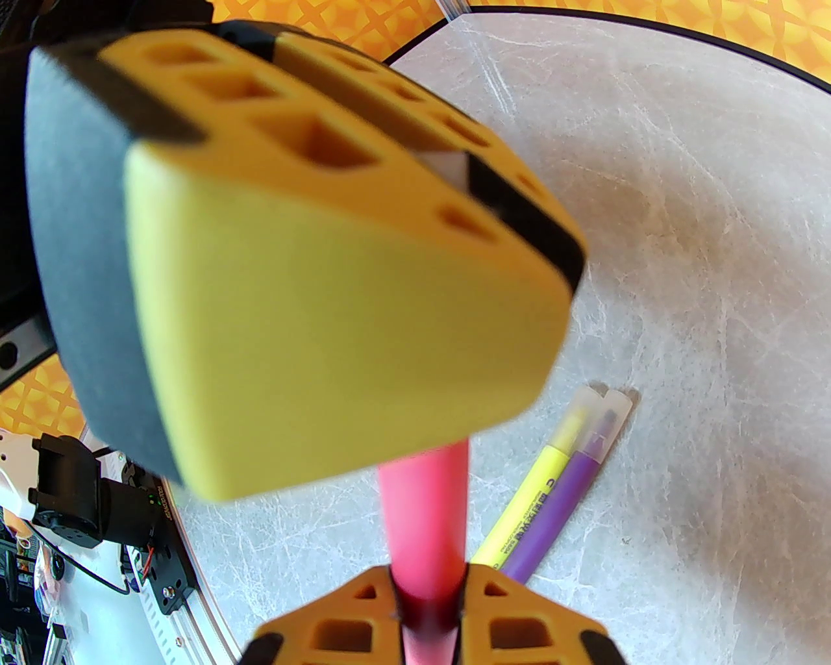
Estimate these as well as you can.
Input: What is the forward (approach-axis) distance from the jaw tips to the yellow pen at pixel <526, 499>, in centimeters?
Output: It's 8.9 cm.
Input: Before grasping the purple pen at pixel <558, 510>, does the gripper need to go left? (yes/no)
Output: No
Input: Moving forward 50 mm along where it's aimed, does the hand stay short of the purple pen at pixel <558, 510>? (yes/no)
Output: Yes
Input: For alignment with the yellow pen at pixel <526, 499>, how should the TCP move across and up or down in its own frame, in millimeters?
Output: The alignment correction needed for the yellow pen at pixel <526, 499> in gripper coordinates is 50 mm to the right and 68 mm down.
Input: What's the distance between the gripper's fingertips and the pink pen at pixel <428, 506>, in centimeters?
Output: Roughly 3.2 cm.
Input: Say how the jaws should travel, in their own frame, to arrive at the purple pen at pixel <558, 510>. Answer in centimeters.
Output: Shift 6.4 cm to the right, 6.8 cm down and 8.0 cm forward.
